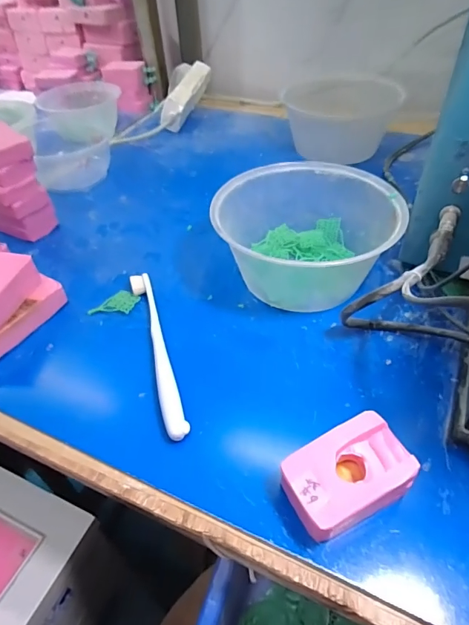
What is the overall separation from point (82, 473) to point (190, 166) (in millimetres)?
448

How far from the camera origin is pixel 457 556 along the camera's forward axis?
23.9 centimetres

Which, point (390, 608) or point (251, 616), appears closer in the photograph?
point (390, 608)

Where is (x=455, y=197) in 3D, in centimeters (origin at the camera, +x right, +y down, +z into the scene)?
(17.9, -9.3, 33.7)

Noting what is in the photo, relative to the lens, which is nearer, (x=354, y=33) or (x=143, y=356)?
(x=143, y=356)

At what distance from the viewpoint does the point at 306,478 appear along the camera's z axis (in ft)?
0.804

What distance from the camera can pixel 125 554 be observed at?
529 millimetres

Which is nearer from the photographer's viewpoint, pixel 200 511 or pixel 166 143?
pixel 200 511

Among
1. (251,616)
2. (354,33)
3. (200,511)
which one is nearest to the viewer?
(200,511)

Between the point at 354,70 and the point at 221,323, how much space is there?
0.532 metres

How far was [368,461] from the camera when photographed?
0.820 ft

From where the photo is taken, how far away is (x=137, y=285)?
40.1 cm

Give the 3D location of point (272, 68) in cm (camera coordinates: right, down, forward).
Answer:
(6.9, -44.2, 75.3)

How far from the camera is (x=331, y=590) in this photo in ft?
0.763

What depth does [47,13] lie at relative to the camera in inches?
29.52

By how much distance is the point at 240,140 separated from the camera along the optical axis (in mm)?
654

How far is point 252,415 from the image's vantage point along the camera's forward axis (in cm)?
30.8

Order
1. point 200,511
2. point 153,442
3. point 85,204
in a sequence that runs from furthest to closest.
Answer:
1. point 85,204
2. point 153,442
3. point 200,511

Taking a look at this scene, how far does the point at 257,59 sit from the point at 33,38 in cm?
43.7

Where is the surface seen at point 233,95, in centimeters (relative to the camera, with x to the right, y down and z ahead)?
(-0.2, -41.9, 80.2)

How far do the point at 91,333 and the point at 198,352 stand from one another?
0.104 metres

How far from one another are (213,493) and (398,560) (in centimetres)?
11.4

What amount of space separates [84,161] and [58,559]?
0.470 m
